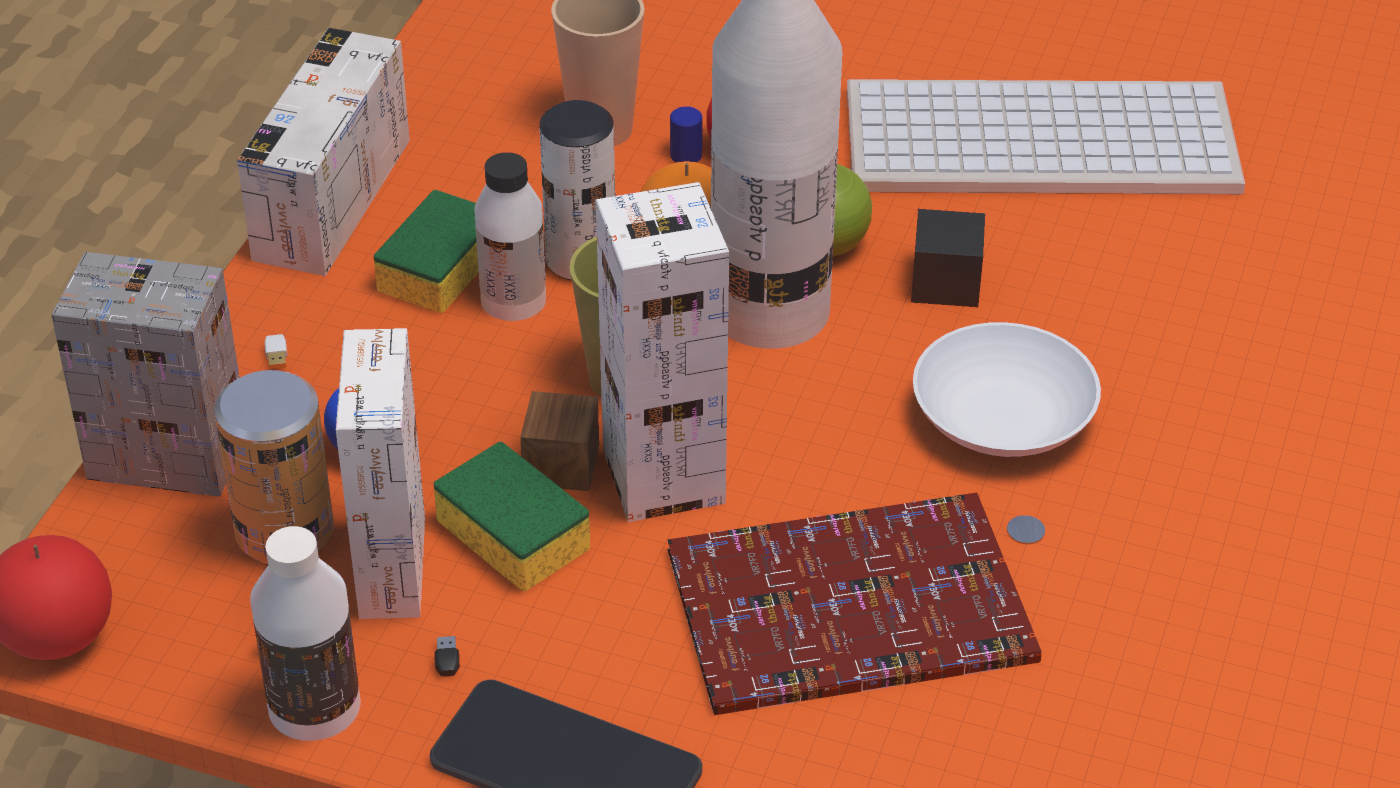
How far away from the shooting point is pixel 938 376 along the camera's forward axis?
1.906 metres

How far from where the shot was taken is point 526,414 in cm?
183.2

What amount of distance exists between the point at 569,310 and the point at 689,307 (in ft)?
0.951

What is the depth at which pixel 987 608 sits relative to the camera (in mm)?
1753

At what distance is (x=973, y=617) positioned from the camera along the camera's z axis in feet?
5.731

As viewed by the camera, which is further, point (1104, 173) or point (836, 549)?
point (1104, 173)

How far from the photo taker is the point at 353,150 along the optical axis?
6.591ft

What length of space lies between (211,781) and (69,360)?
2.965 ft

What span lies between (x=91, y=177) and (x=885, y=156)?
1461 mm

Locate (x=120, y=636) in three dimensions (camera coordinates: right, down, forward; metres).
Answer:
(-0.375, 0.157, 1.746)

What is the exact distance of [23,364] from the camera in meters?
3.013

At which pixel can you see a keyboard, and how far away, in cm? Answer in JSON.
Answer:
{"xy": [1043, 137], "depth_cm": 210.4}

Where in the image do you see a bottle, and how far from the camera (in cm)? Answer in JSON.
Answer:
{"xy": [510, 241], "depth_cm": 191.9}

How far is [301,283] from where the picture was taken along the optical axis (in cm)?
200.1

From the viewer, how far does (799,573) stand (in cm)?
177.5

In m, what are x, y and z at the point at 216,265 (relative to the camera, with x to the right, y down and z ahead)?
(-0.562, -0.149, 3.138)

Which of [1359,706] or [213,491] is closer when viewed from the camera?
[1359,706]

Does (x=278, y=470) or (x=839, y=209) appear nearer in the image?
(x=278, y=470)

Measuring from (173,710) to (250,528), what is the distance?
136 mm
